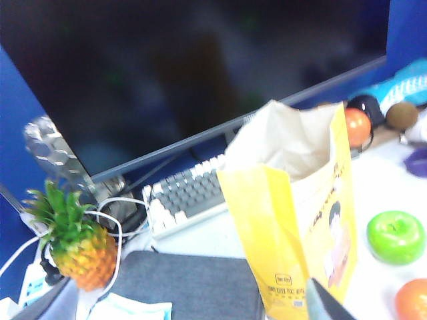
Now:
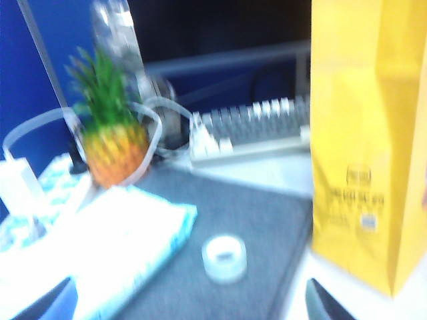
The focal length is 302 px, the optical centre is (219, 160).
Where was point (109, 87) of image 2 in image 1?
[66, 213]
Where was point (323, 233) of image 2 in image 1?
[271, 308]
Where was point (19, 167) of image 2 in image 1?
[6, 307]
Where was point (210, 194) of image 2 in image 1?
[179, 279]
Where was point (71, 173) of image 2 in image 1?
[50, 283]
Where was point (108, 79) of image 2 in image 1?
[63, 207]
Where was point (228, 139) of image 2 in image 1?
[181, 211]
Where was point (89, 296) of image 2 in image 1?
out of view
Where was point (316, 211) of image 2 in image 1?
[262, 294]
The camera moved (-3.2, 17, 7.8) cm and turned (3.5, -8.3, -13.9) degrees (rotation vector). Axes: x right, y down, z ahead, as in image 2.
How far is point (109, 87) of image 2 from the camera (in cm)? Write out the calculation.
Same point in image 1: (66, 213)
Lens distortion: small
With the camera's turn undone = (66, 213) rotated by (-3.5, 8.3, 13.9) degrees = (106, 197)
Disparity in y = 197 − 87 = 110 px
Pixels from centre = 197 − 160 = 37 px
Depth = (focal length × move down − pixels from centre × move ahead) / disparity = (302 × 17 − 37 × 7.8) / 110 = (5134 − 288.6) / 110 = 4845.4 / 110 = 44.0 cm
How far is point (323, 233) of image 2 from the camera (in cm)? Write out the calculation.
Same point in image 1: (271, 308)
Lens distortion: small
With the camera's turn undone = (271, 308) rotated by (-3.5, 8.3, 13.9) degrees = (277, 350)
Disparity in y = 350 − 233 = 117 px
Pixels from centre = 350 − 160 = 190 px
Depth = (focal length × move down − pixels from centre × move ahead) / disparity = (302 × 17 − 190 × 7.8) / 117 = (5134 − 1482) / 117 = 3652 / 117 = 31.2 cm
